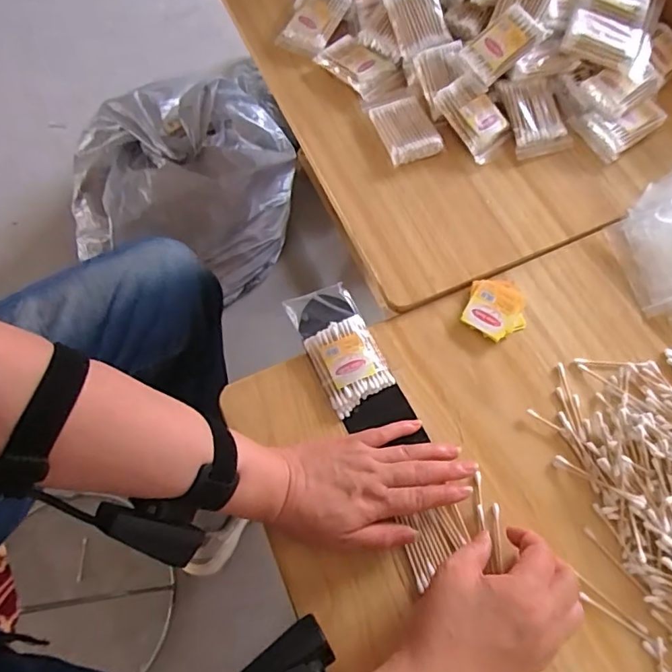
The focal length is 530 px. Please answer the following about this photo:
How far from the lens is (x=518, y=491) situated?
44.0cm

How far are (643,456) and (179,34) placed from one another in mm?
1614

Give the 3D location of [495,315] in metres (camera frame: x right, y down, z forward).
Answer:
(0.150, -0.019, 0.492)

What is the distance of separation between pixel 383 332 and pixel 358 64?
0.34 metres

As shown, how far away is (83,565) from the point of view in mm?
921

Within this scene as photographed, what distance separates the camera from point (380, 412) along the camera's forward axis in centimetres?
47.4

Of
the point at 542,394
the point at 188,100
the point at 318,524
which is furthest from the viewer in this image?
the point at 188,100

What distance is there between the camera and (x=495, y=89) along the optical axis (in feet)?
1.90

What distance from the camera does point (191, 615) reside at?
0.88 metres

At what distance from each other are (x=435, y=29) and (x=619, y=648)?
62.9 cm

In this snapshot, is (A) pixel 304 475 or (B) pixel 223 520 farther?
(B) pixel 223 520

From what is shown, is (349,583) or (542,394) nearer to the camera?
(349,583)

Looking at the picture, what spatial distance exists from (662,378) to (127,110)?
99.3 cm

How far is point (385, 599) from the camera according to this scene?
40.8 centimetres

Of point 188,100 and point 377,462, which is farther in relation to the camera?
point 188,100

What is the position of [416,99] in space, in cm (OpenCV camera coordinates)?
(9.0, -26.4, 59.6)

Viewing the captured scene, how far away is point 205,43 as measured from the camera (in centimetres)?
153.2

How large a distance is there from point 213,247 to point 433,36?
0.58m

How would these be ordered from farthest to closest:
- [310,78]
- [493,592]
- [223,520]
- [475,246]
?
1. [223,520]
2. [310,78]
3. [475,246]
4. [493,592]

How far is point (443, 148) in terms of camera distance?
57.2 centimetres

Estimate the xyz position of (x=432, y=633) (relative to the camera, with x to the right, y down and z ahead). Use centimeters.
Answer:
(6.3, 19.4, 33.7)

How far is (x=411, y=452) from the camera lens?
439 mm

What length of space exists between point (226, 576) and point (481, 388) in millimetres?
656
